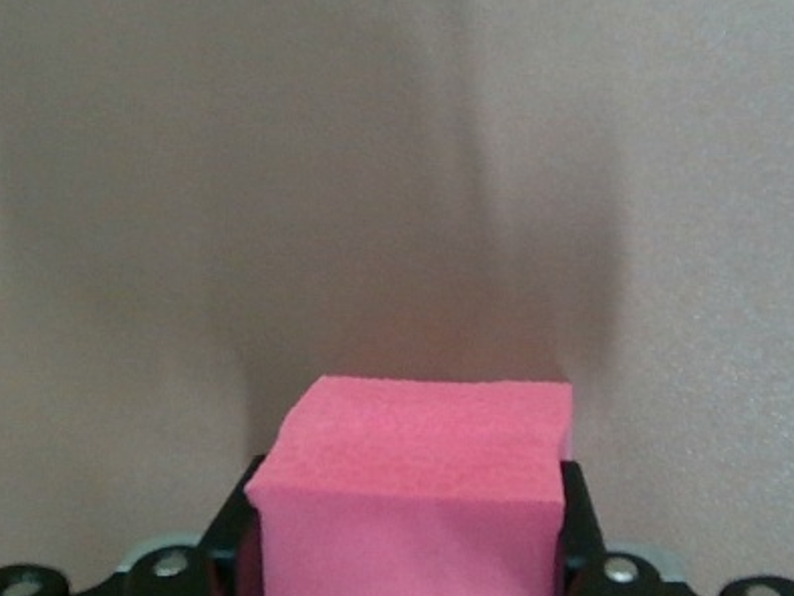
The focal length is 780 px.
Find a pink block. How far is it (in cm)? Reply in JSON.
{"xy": [408, 498], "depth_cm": 12.7}
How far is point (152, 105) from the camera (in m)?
0.183
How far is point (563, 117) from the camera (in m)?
0.172
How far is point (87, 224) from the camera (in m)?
0.189
